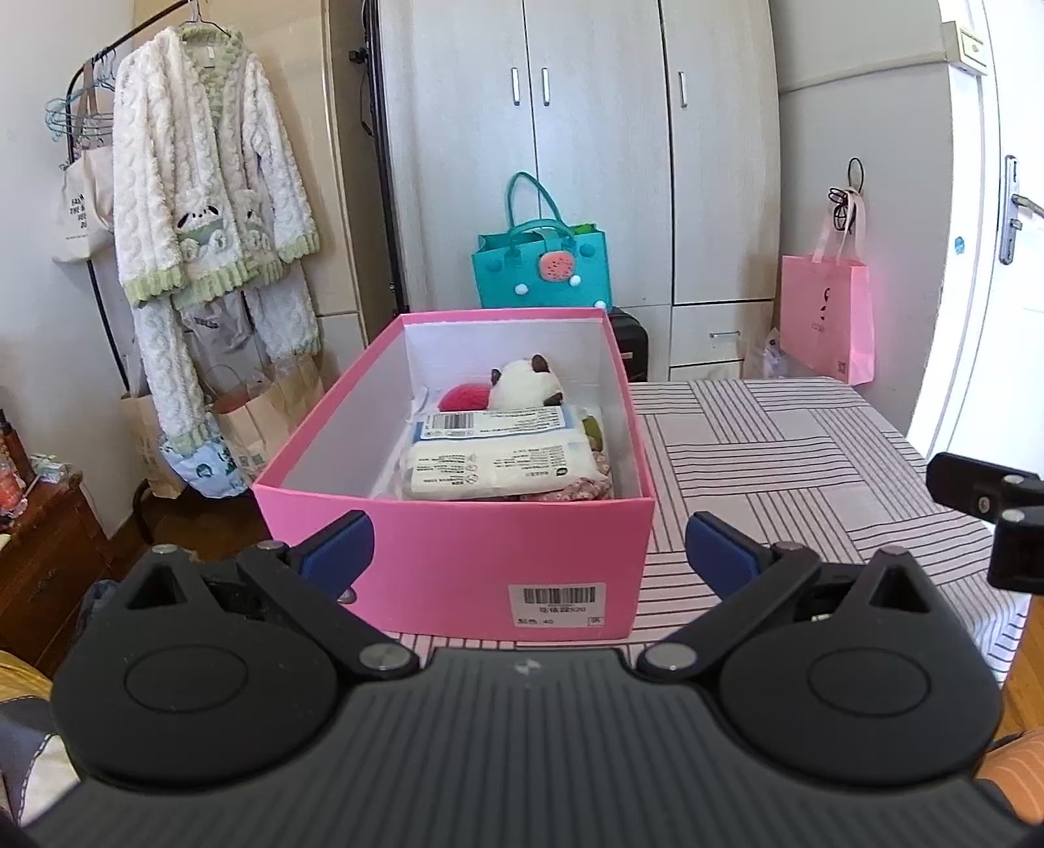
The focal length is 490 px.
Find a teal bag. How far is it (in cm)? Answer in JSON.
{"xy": [545, 260], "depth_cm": 100.5}
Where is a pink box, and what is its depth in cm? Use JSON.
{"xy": [444, 566], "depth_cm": 23.2}
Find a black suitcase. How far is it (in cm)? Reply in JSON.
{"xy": [632, 340], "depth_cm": 109.7}
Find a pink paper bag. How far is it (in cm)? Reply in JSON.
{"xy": [824, 301], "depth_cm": 95.6}
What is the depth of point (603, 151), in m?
1.090
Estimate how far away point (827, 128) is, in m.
0.901
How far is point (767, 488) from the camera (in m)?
0.371
